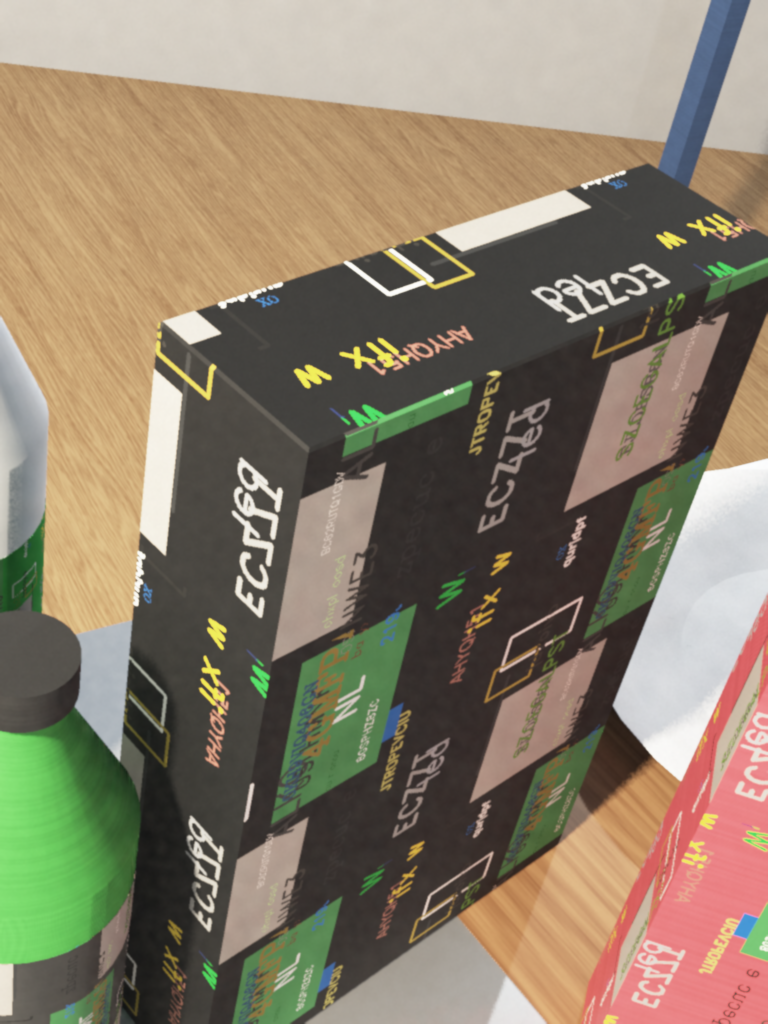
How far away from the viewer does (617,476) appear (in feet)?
1.51

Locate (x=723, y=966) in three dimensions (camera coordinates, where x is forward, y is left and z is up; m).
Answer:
(0.480, -0.107, -0.143)

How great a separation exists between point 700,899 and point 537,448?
0.505 ft

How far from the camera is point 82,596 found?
179.7 centimetres

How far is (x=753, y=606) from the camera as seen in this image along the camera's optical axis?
764mm

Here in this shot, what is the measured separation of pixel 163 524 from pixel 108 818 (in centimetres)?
8.1

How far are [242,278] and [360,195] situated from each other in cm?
36.4

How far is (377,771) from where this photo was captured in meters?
0.47

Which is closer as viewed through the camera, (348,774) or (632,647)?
(348,774)

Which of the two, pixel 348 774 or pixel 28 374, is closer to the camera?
pixel 348 774

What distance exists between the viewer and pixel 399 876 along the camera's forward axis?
532 millimetres

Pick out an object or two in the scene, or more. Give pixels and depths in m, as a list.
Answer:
- box (406, 576): 0.406 m

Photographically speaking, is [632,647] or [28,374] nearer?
[28,374]

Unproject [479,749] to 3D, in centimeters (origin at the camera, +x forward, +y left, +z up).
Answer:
(51.3, -3.2, -8.0)

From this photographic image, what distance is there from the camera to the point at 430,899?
1.861 ft

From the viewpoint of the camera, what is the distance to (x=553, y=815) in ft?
1.99

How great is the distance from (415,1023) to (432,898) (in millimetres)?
45

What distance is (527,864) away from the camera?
62.2cm
